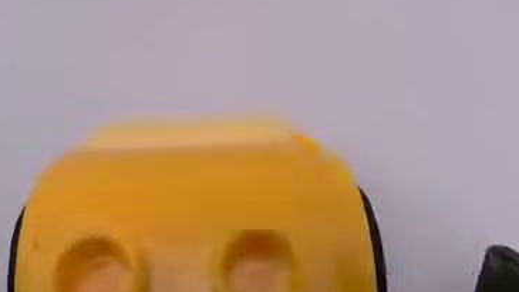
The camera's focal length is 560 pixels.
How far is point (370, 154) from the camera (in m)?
0.131
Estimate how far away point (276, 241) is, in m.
0.080
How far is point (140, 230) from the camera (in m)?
0.080
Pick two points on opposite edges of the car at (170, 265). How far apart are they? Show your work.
Actual size ~ 5.4 cm
Endpoints: (16, 265), (374, 265)
Size in the image = 374 - 16 = 358 px
